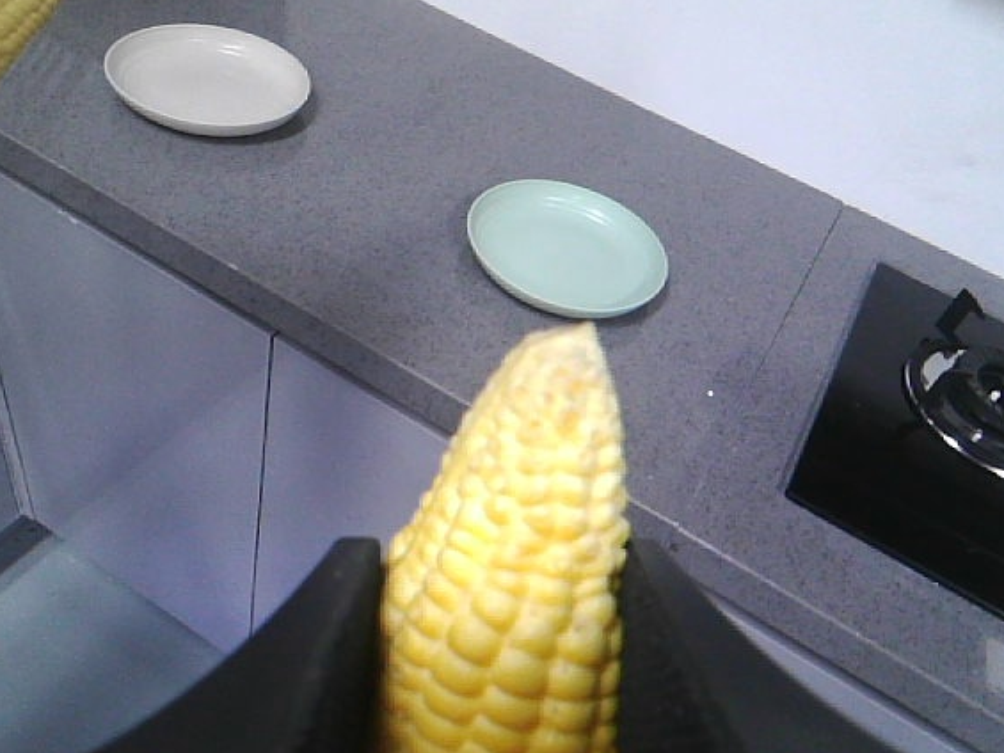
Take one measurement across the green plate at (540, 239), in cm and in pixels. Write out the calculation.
True size ≈ 19.6 cm
Edges: (469, 211), (662, 288)
Size in pixels = sqrt((662 - 469)^2 + (288 - 211)^2) = 208 px
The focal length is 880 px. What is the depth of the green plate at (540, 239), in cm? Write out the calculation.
Distance from the camera = focal length * true size / size in pixels = 880 * 19.6 / 208 = 82.9 cm
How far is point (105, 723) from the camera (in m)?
1.311
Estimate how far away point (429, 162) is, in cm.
91.5
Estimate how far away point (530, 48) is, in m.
1.149
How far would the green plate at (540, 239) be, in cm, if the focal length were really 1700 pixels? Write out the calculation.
Distance from the camera = focal length * true size / size in pixels = 1700 * 19.6 / 208 = 160.2 cm
